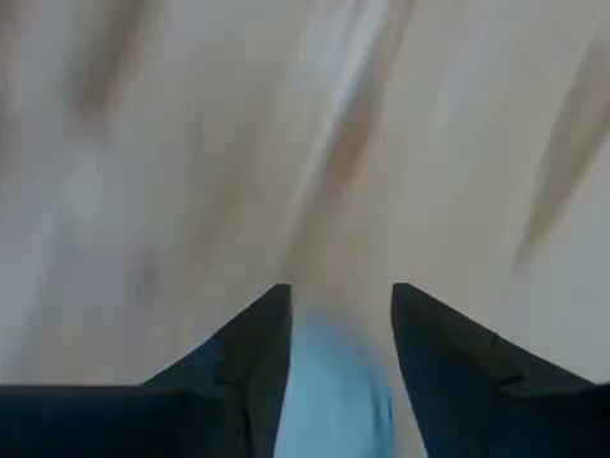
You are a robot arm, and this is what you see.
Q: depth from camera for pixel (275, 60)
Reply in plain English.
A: It's 17.5 cm away.
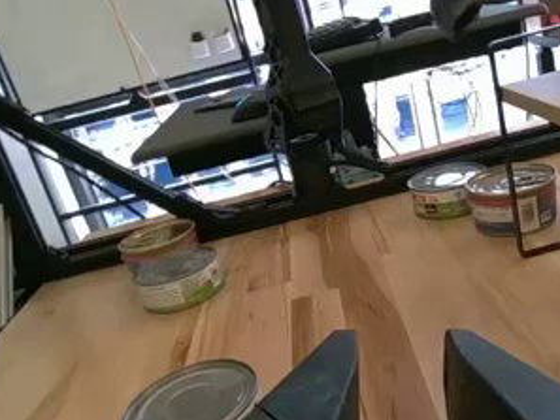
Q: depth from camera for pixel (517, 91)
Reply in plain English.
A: It's 43.5 cm away.
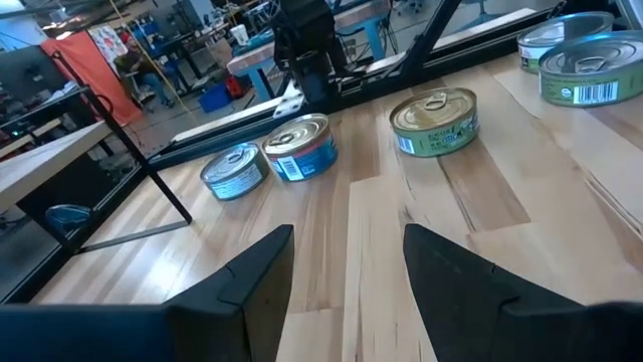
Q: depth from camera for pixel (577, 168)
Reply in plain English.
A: It's 23.6 cm away.
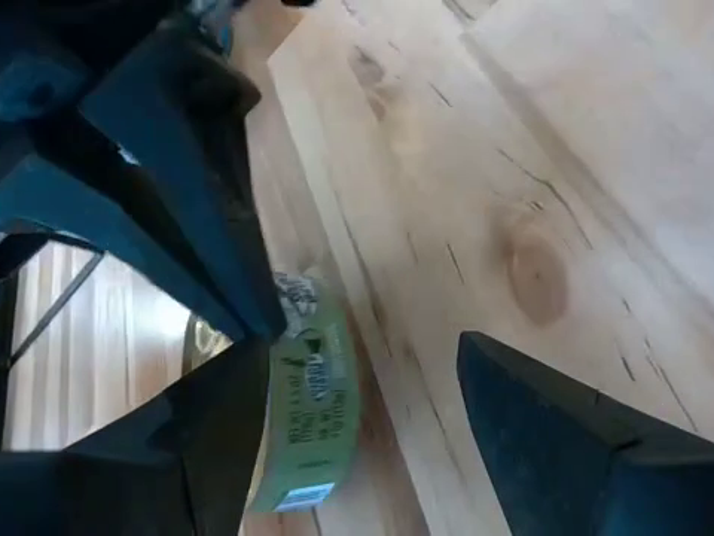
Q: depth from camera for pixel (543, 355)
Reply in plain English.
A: It's 14.0 cm away.
